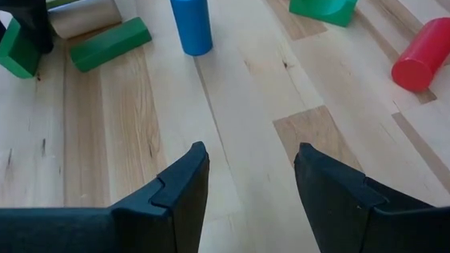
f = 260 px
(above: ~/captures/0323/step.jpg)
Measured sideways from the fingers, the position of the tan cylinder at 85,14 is 14.8cm to the left.
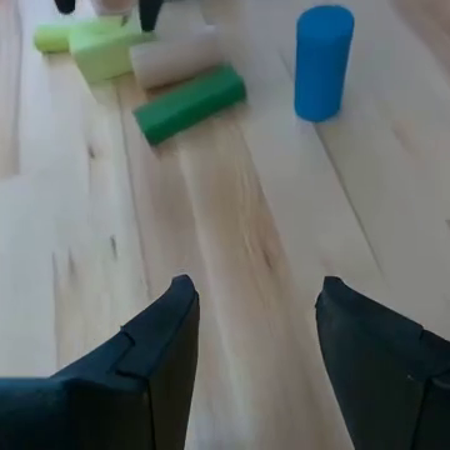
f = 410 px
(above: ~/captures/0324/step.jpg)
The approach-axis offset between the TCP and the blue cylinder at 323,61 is 13.9cm.
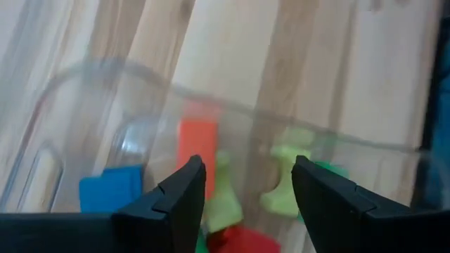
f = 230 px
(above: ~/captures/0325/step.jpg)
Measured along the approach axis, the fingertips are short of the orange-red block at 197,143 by 8.2cm.
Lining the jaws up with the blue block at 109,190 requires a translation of 10.4cm to the left and 5.2cm down.
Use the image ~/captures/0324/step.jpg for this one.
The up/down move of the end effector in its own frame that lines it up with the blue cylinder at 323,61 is 6.6cm up.
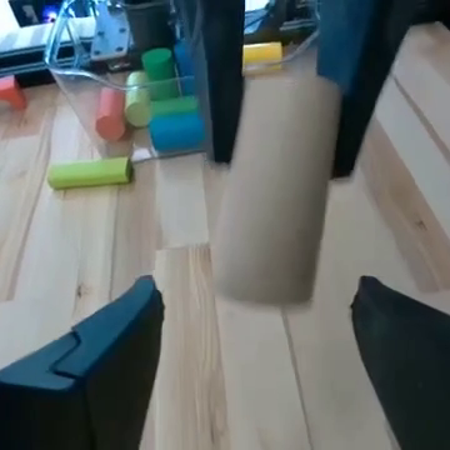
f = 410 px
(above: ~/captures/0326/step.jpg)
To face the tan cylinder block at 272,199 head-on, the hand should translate 0.3cm to the right and 2.7cm up.
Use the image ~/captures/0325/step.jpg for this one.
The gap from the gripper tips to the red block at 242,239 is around 10.9cm.
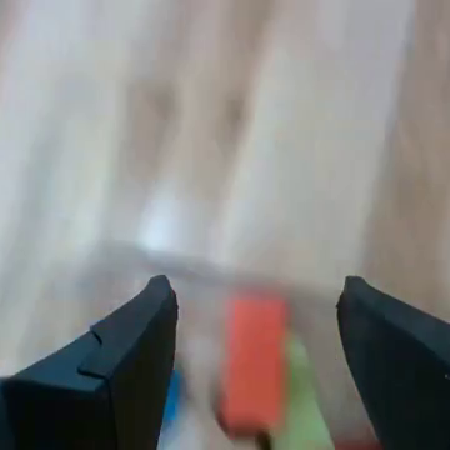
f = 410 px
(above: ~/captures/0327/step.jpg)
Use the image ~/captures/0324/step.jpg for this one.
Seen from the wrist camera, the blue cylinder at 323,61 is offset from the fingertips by 4.6cm to the right.
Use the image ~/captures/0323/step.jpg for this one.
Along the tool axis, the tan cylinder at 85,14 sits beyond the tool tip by 16.9cm.
